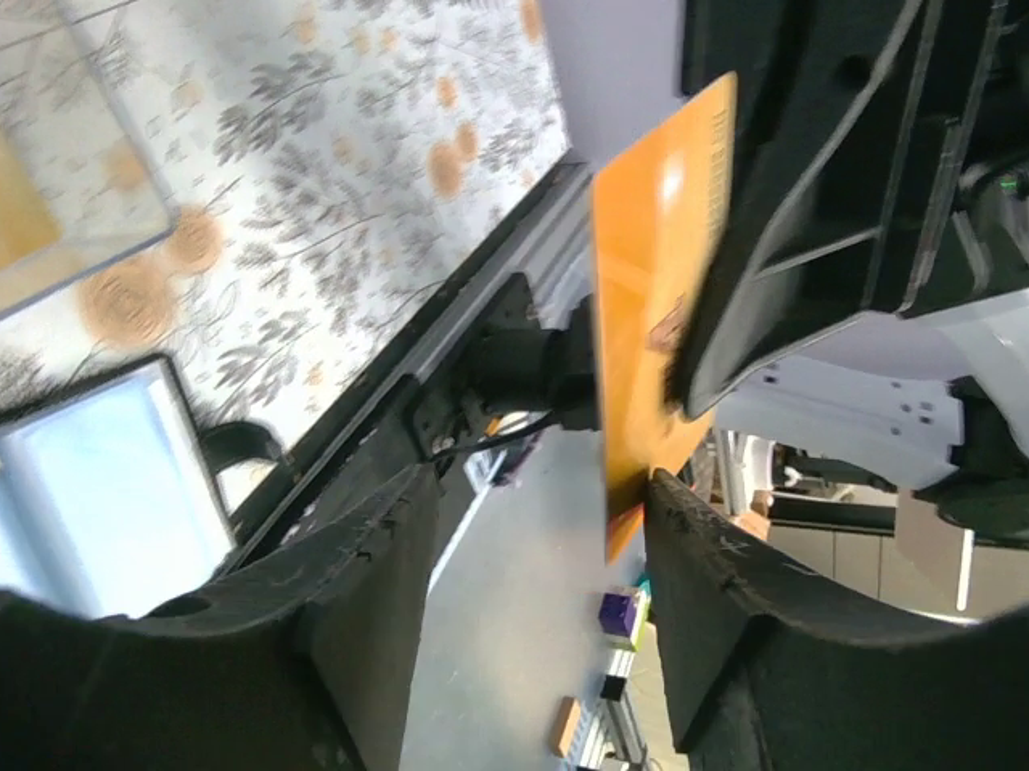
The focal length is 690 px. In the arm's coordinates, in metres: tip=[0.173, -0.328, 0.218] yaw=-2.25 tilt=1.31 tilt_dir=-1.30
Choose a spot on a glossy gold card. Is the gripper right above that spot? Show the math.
Glossy gold card: at (663, 185)
Going straight down, the gripper lands at: (6, 454)
Offset right in the picture ≈ -0.023 m, after correcting for the viewing angle (in raw pixels, the point is right of the landing spot)
Offset up in the picture ≈ 0.052 m
Picture right, in the arm's axes = (cos(yaw), sin(yaw)) = (cos(-2.25), sin(-2.25)) = (-0.628, -0.778)
Picture up, in the arm's axes = (-sin(yaw), cos(yaw)) = (0.778, -0.628)
Move = offset right · picture right + offset up · picture up = -0.023 · (-0.628, -0.778) + 0.052 · (0.778, -0.628) = (0.055, -0.015) m
Target = tip + move = (0.173, -0.328) + (0.055, -0.015) = (0.228, -0.343) m
Length of the move = √(0.055² + (-0.015)²) = 0.057 m
Lined up (within 0.02 m)? 0.057 ≥ 0.02, so no
